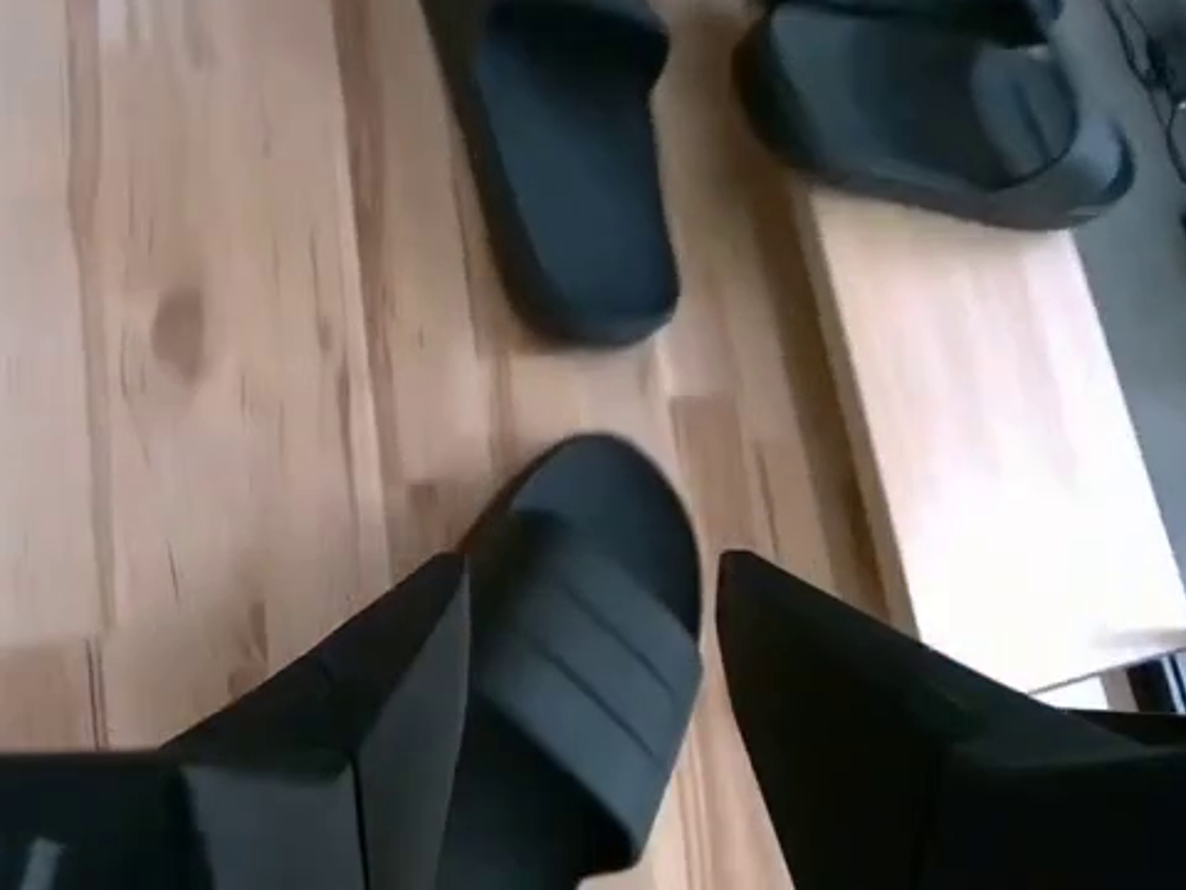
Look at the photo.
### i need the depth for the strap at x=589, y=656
24.2 cm

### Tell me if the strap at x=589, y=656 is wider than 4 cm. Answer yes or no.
yes

